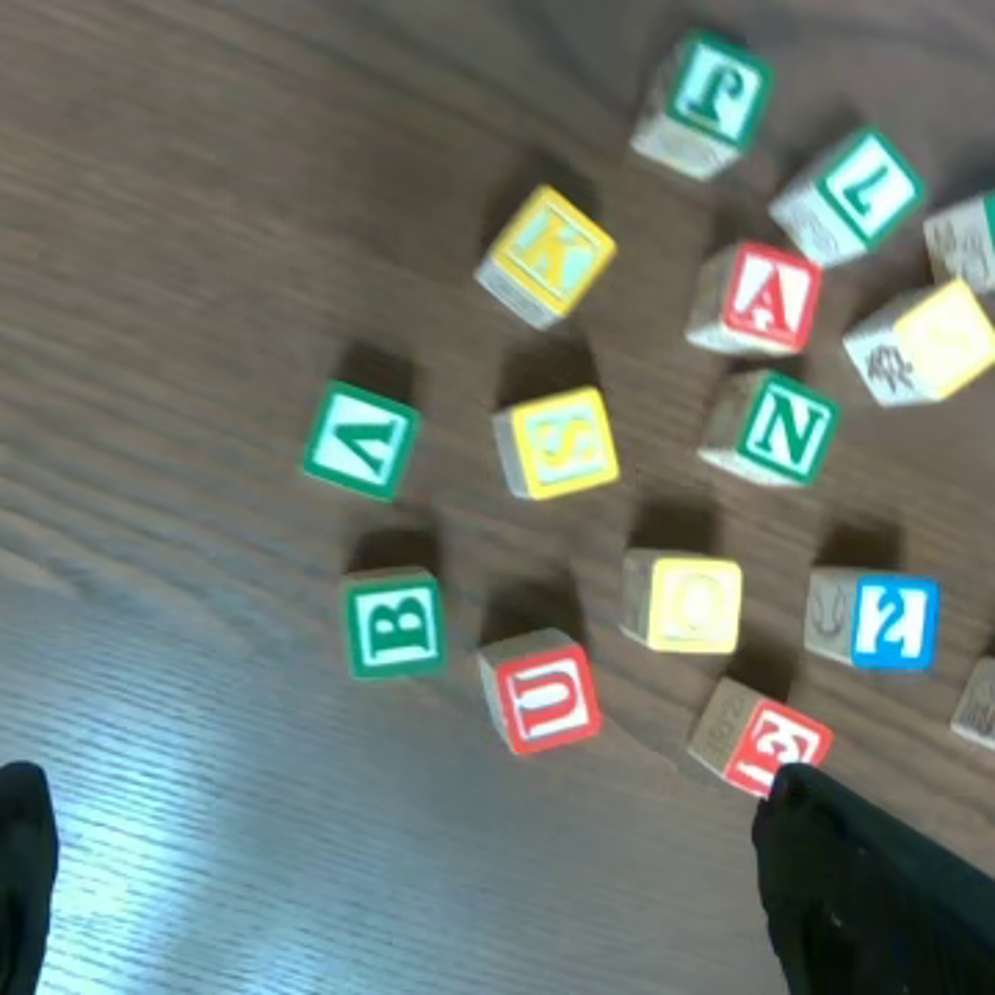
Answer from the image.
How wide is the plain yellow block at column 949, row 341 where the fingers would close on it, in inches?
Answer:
Around 1.2 in
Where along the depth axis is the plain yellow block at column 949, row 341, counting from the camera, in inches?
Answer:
Around 11.7 in
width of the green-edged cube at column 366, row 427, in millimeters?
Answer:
Around 30 mm
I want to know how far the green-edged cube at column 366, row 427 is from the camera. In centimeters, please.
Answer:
Around 27.8 cm
